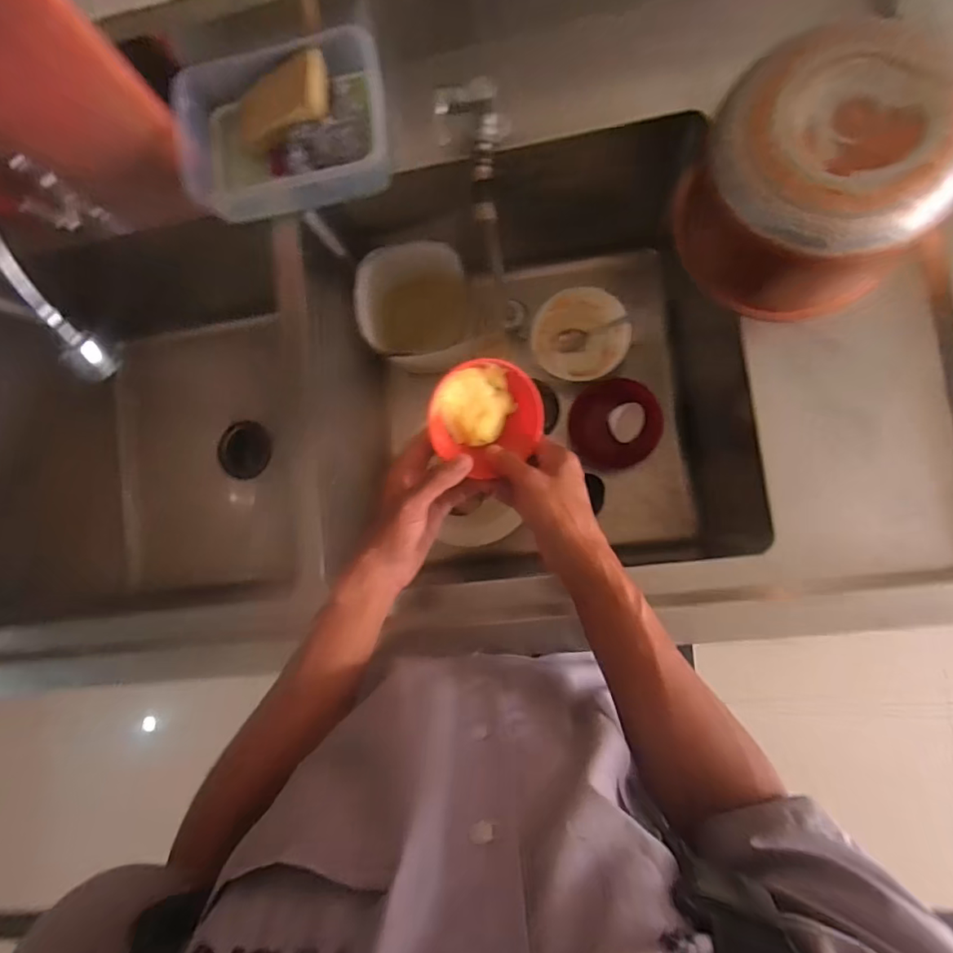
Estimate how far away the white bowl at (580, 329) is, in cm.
84.8
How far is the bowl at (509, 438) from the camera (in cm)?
48.2
